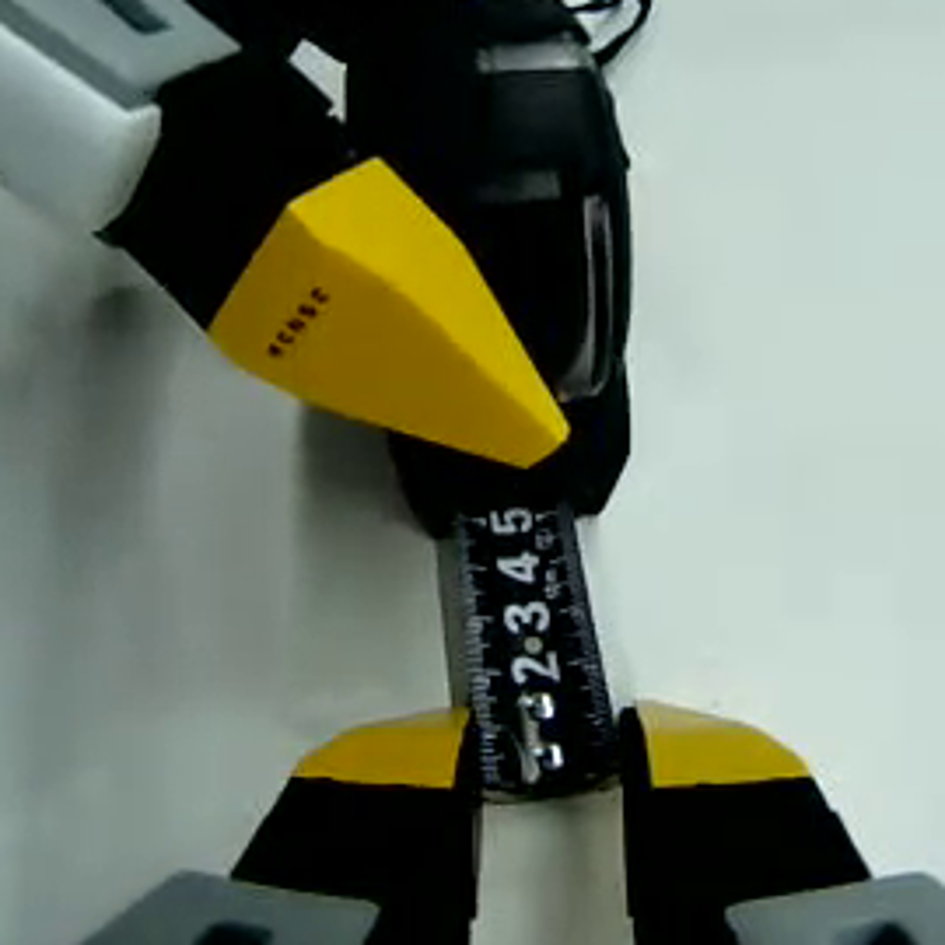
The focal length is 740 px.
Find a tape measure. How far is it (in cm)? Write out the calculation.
Position in the image: (512, 568)
Opposite edges: (454, 666), (595, 637)
Size in the image = √((595 - 454)² + (666 - 637)²) = 144 px
Real size ≈ 2.4 cm
Distance = focal length · real size / size in the image = 740 · 2.4 / 144 = 12.3 cm
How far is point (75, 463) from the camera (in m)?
0.158
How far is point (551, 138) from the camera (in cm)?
10.6
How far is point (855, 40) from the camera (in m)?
0.288
